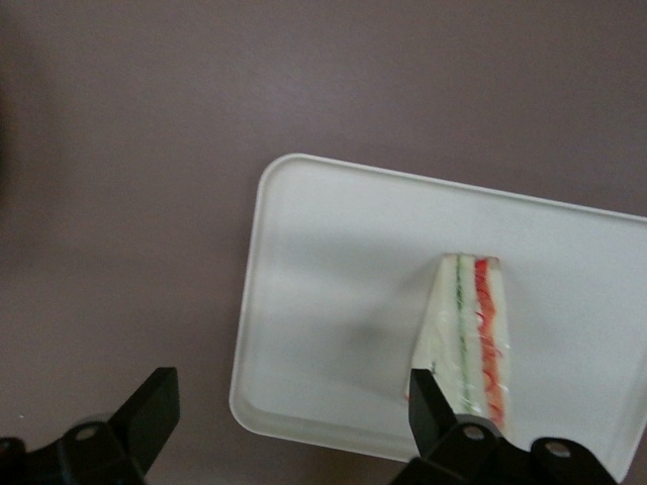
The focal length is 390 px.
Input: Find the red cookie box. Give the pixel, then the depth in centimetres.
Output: I can't find the red cookie box in this picture.
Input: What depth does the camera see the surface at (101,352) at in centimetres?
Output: 38.1 centimetres
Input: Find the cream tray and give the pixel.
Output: (334,302)
